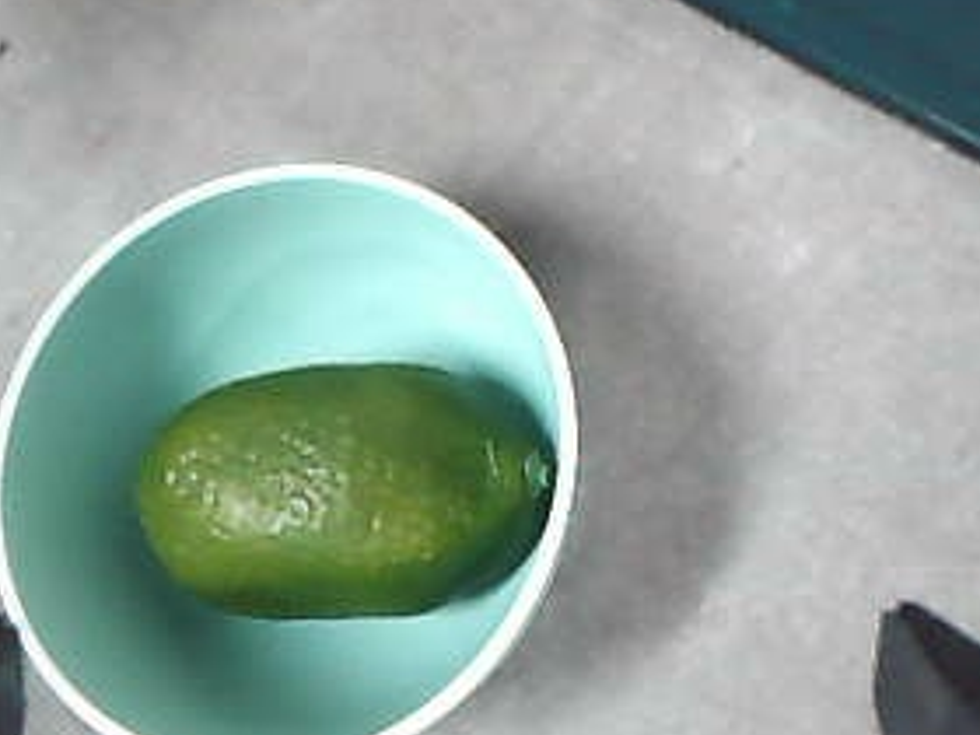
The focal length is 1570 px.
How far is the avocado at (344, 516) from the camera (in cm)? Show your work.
Actual size ≈ 5.0 cm
Opposite edges: (344, 365), (344, 617)
Size in pixels = 617 - 365 = 252 px
Distance from the camera = focal length · actual size / size in pixels = 1570 · 5.0 / 252 = 31.2 cm
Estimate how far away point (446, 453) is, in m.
0.303
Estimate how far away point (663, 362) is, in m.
0.347
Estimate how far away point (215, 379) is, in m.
0.354
